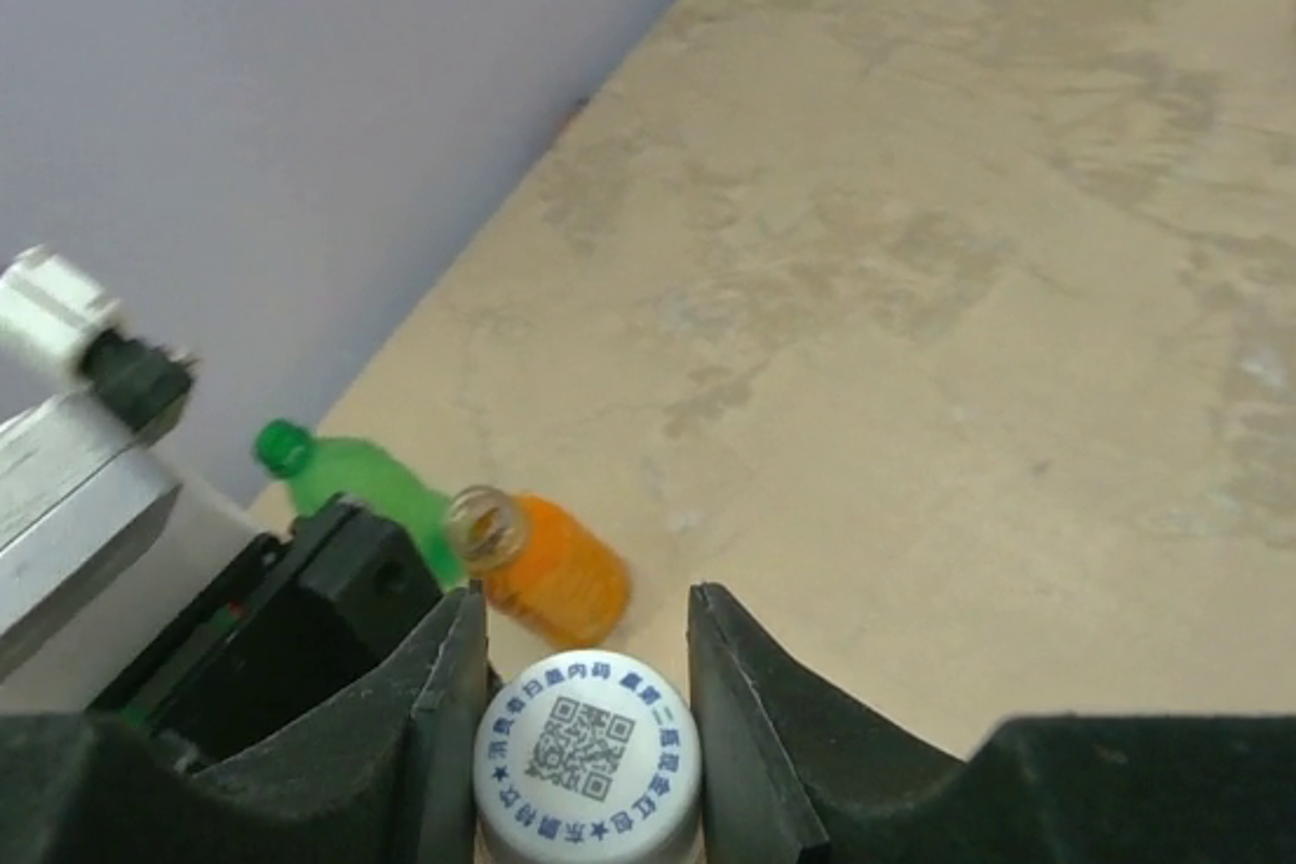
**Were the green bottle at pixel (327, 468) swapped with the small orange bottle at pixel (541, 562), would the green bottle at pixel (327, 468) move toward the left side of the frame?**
no

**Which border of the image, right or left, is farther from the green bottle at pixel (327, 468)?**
right

